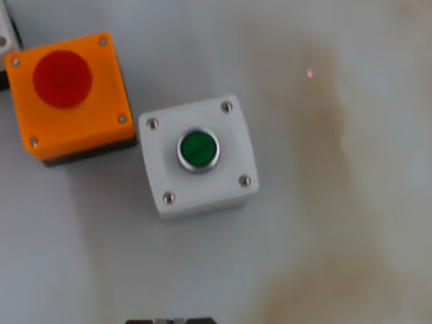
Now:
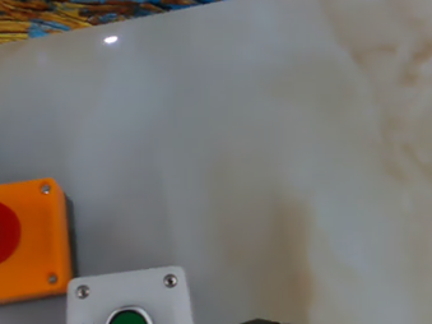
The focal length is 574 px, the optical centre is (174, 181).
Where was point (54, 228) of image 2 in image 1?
[117, 75]
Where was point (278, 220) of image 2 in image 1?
[306, 62]
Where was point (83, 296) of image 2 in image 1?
[153, 128]
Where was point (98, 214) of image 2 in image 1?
[144, 74]
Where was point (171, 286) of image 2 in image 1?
[227, 112]
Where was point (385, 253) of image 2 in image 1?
[403, 81]
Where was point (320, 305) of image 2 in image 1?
[350, 132]
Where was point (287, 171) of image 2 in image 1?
[311, 19]
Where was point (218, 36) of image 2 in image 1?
out of view
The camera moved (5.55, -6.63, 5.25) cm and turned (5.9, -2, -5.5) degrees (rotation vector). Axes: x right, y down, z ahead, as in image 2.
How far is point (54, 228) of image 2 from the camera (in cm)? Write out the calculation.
Same point in image 1: (117, 75)
Lens distortion: small
Corrected for the turn = (117, 75) rotated by (-5.9, 2, 5.5) degrees = (145, 131)
Disparity in y = 131 - 228 = -97 px
Pixels from centre = 131 - 181 = -50 px
Depth = (focal length * move down - pixels from centre * move ahead) / disparity = (574 * (-6.63) - (-50) * 5.25) / (-97) = (-3805.62 - (-262.5)) / (-97) = -3543.12 / (-97) = 36.5 cm
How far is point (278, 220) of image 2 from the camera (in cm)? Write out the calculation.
Same point in image 1: (306, 62)
Lens distortion: small
Corrected for the turn = (306, 62) rotated by (-5.9, 2, 5.5) degrees = (333, 136)
Disparity in y = 136 - 220 = -84 px
Pixels from centre = 136 - 181 = -45 px
Depth = (focal length * move down - pixels from centre * move ahead) / disparity = (574 * (-6.63) - (-45) * 5.25) / (-84) = (-3805.62 - (-236.25)) / (-84) = -3569.37 / (-84) = 42.5 cm
